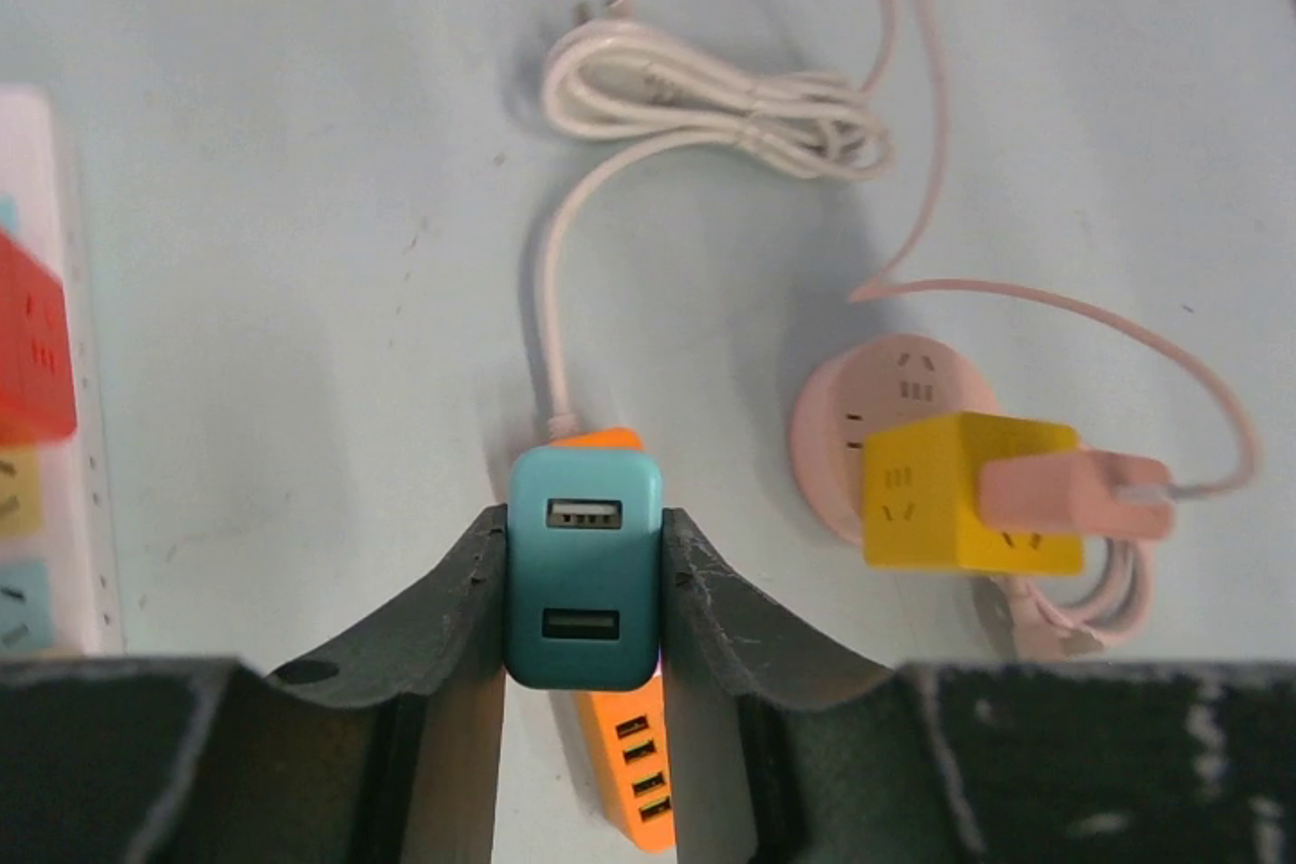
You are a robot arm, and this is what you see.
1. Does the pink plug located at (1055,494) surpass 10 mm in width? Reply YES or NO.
YES
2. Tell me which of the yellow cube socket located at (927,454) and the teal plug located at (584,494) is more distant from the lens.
The yellow cube socket
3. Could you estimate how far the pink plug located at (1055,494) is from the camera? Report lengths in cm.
~25.4 cm
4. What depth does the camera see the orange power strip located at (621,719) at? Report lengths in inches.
~11.5 in
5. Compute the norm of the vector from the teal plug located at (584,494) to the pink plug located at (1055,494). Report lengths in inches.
~7.8 in
